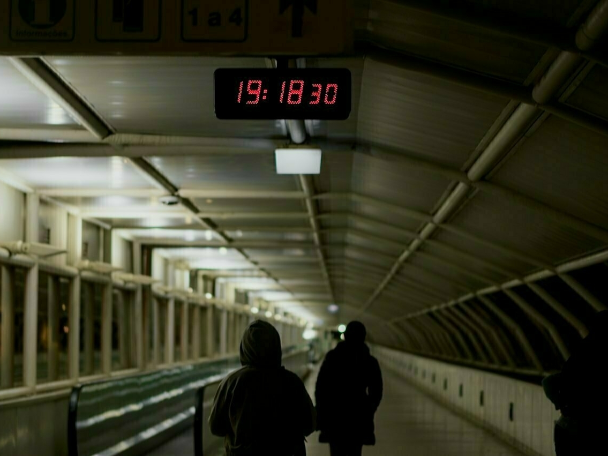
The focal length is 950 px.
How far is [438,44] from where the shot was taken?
24.5 ft

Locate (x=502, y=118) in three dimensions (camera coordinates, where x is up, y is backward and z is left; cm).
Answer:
(101, -878, -182)

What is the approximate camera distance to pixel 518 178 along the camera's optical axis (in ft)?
34.2

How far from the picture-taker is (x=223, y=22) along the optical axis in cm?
570

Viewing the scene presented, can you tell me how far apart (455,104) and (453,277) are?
11470mm

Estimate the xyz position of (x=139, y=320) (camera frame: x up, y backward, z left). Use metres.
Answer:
(-2.22, -22.81, 3.95)

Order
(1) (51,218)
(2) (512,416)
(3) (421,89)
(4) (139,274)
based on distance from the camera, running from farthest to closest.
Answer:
(4) (139,274), (1) (51,218), (2) (512,416), (3) (421,89)

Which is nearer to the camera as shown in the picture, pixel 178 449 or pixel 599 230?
pixel 599 230

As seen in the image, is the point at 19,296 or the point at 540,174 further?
the point at 19,296

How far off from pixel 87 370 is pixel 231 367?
187 inches

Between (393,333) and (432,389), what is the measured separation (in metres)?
26.2

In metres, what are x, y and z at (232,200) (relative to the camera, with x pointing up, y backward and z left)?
(0.49, -16.82, 1.26)

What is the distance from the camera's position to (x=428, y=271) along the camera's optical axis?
21169mm

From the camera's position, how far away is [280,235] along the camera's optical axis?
21543 millimetres

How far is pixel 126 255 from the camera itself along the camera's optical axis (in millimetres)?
22663

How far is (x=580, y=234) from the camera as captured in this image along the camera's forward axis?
37.0ft

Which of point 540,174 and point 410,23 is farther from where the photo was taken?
point 540,174

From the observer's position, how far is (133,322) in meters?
22.6

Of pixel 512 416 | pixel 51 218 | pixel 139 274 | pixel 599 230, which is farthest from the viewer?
pixel 139 274

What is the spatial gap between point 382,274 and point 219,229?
721 centimetres

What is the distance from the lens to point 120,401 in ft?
37.8

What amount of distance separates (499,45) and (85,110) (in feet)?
15.3

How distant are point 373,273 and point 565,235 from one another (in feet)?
49.2
